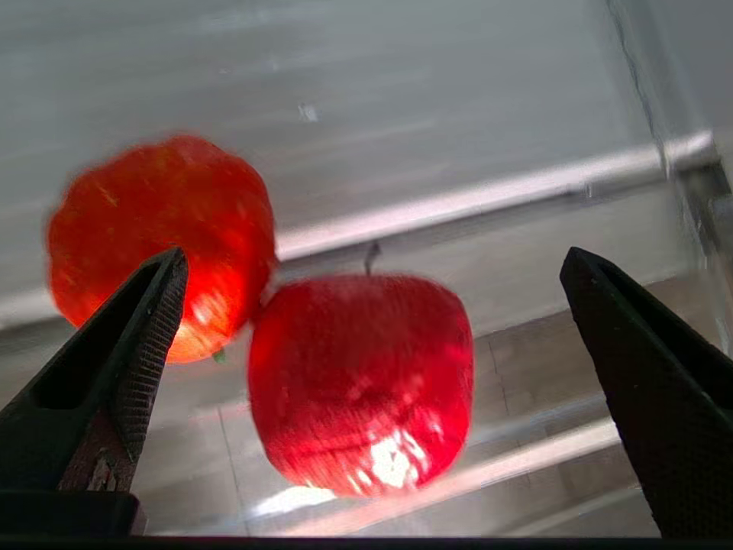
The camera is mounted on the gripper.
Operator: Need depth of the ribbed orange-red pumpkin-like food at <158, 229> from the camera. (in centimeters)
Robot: 15.0 centimeters.
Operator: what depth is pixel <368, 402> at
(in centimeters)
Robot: 13.5 centimeters.
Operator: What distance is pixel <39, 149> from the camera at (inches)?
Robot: 8.6 inches.
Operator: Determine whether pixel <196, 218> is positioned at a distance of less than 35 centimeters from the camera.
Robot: Yes.
